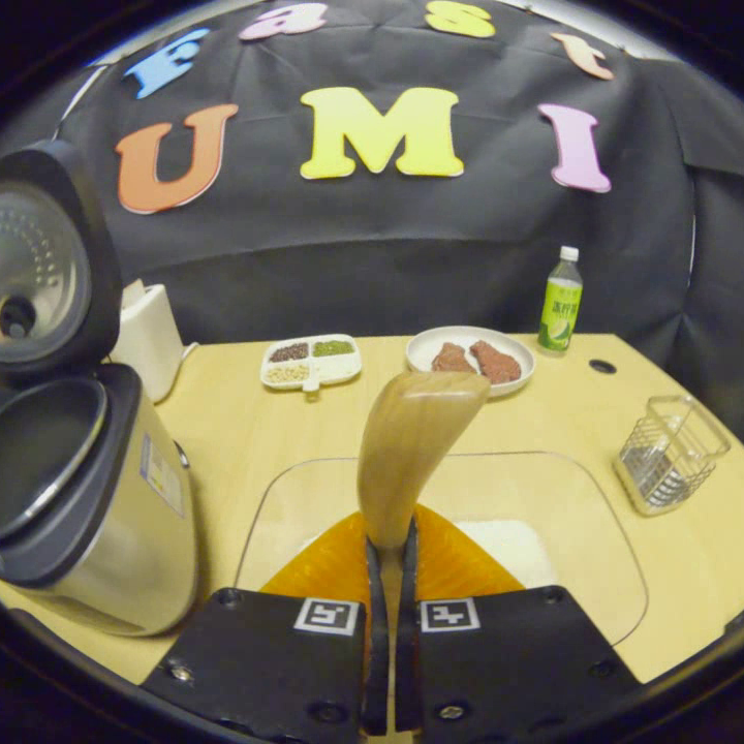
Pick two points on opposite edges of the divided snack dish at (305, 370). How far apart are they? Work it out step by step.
Real span ≈ 16.2 cm
Edges: (259, 370), (360, 357)
Span in the image = √((360 − 259)² + (370 − 357)²) = 102 px
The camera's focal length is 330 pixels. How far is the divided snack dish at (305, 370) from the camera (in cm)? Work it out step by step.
Distance = focal length × real span / span in the image = 330 × 16.2 / 102 = 52.4 cm
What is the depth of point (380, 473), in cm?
9.6
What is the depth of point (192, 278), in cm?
60.6
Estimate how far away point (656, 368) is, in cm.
49.4
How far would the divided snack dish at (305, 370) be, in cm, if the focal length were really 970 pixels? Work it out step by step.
Distance = focal length × real span / span in the image = 970 × 16.2 / 102 = 154.1 cm
